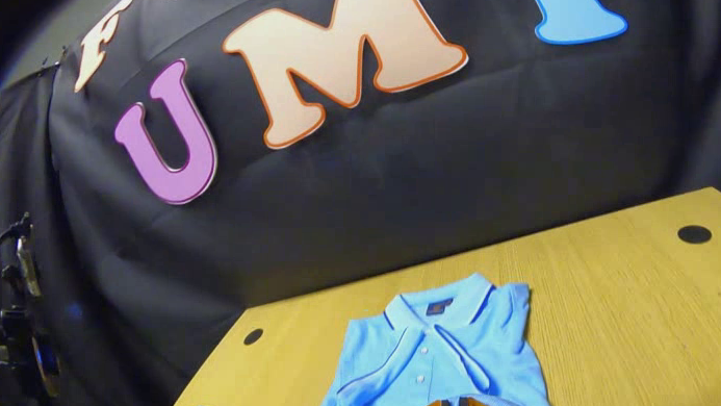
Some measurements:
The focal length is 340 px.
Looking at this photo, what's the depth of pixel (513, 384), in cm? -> Depth: 25.2 cm.
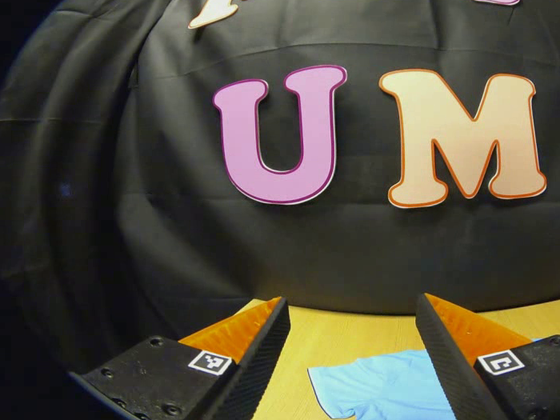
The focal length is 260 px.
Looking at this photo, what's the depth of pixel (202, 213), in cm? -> Depth: 62.6 cm.
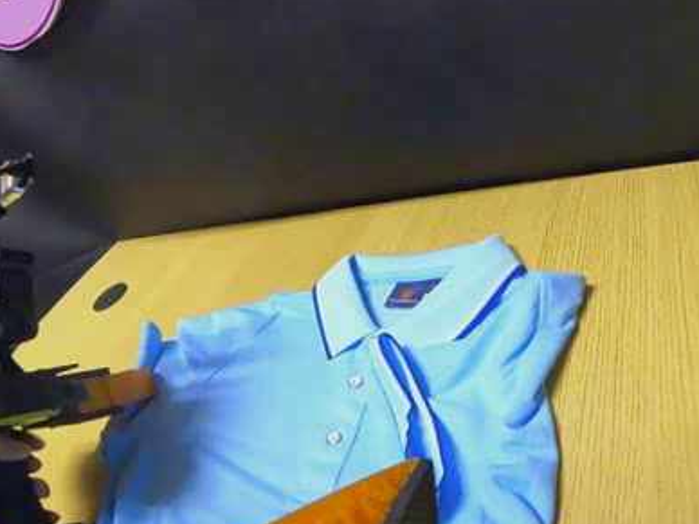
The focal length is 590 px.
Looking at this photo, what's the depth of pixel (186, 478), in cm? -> Depth: 38.0 cm.
